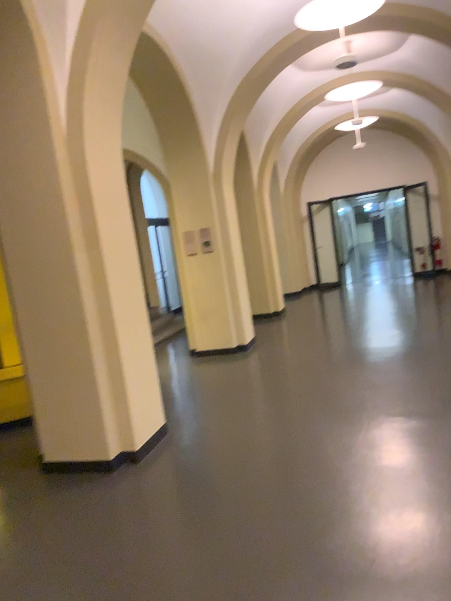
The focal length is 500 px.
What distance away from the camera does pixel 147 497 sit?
118 inches

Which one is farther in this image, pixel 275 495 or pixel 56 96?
pixel 56 96

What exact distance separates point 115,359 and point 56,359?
42 centimetres

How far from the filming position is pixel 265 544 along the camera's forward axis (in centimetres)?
238

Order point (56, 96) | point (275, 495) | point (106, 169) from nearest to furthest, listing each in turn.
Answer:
point (275, 495)
point (56, 96)
point (106, 169)

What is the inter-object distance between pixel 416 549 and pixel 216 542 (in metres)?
0.92

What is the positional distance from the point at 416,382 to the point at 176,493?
2.40 meters

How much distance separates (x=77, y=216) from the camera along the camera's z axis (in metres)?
3.40

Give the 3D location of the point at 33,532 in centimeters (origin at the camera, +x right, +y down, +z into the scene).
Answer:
(-107, 134, 280)

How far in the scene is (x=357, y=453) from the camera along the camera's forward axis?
3.19m

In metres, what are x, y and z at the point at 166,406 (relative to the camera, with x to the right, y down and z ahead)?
(-0.52, 1.02, 4.54)

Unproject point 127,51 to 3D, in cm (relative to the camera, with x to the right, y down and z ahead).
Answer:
(-67, -167, 345)

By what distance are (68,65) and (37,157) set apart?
2.06ft

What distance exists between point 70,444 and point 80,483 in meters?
0.36

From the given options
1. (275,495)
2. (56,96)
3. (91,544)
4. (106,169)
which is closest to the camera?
(91,544)

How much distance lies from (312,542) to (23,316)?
8.02 feet

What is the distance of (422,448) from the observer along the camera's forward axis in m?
3.14

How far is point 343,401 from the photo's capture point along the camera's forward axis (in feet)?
13.6

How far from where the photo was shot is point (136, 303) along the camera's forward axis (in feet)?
12.0

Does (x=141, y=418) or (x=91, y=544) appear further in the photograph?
(x=141, y=418)

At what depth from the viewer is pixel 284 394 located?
4551 mm

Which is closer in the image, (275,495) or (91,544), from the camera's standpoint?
(91,544)

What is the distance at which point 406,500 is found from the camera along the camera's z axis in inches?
102
